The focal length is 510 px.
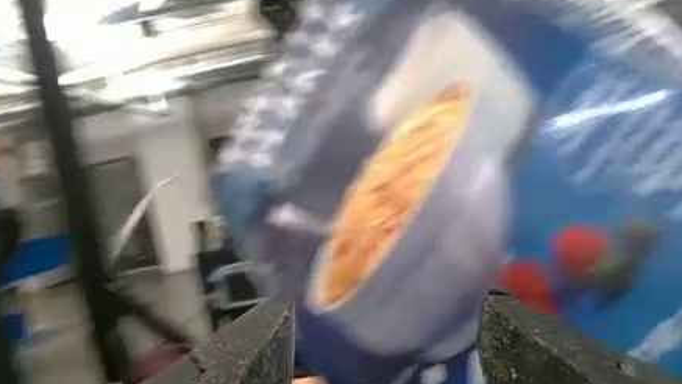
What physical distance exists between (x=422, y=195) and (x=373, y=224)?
0.026 metres

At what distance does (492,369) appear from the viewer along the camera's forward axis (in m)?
0.094

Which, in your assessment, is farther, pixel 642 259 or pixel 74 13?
pixel 74 13

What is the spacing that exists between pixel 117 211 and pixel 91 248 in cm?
438.8

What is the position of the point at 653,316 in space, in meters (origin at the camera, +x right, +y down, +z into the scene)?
(0.083, 0.033, 0.133)

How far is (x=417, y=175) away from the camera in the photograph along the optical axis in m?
0.202

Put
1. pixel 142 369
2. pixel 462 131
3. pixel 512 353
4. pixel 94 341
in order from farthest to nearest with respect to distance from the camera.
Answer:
1. pixel 94 341
2. pixel 142 369
3. pixel 462 131
4. pixel 512 353

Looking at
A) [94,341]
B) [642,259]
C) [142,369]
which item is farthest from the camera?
[94,341]

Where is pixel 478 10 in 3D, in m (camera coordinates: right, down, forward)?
(0.054, -0.071, 0.202)

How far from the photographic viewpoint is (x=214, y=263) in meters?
2.758

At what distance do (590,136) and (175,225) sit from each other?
15.947 ft

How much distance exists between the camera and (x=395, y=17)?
23.4cm

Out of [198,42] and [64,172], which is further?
[198,42]

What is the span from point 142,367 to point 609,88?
53.0cm

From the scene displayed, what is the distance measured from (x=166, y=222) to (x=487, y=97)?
4.847 metres

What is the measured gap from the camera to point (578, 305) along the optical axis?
0.147 metres

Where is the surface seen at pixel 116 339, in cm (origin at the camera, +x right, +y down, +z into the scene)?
(-28.1, 18.4, 61.0)

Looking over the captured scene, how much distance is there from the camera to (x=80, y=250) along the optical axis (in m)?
0.623

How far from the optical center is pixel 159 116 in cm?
466.6

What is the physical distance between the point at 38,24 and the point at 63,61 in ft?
0.159

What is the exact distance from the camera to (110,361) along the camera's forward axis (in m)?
0.618

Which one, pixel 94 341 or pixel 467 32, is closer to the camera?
pixel 467 32

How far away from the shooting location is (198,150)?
15.565ft
